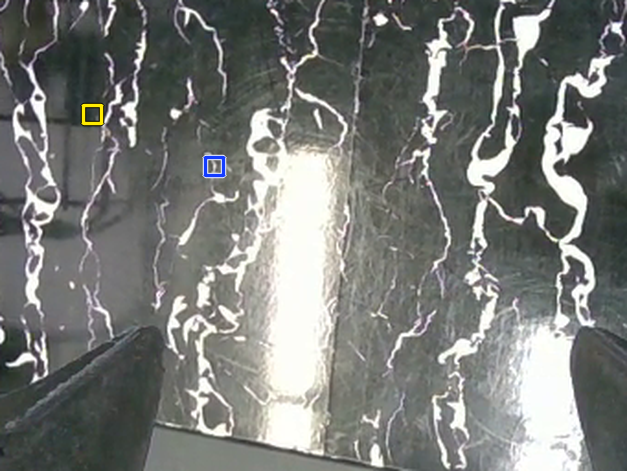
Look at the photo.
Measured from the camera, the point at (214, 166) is 441 mm away.
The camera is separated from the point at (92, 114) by 464 mm.
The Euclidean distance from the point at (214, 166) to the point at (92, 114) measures 89 mm.
